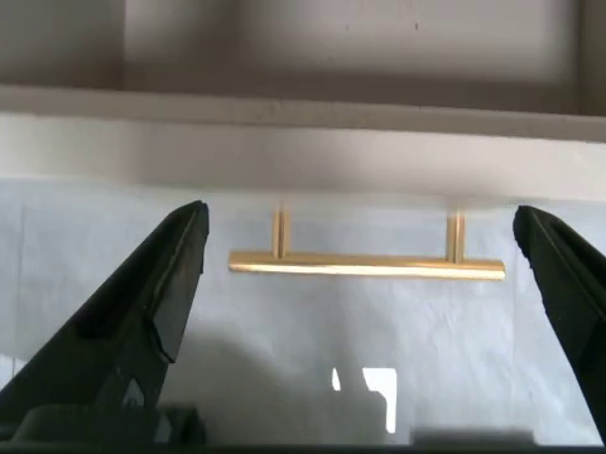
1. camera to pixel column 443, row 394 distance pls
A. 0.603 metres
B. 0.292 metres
A
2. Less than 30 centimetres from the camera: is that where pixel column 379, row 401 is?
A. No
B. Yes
A
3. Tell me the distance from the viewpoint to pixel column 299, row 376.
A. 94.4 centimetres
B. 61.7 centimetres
B
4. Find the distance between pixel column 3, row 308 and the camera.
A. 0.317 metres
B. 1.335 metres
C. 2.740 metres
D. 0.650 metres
D
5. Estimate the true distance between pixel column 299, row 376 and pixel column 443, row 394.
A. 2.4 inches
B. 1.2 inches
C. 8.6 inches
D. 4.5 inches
C
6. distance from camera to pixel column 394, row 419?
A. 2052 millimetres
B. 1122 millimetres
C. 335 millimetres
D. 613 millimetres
D
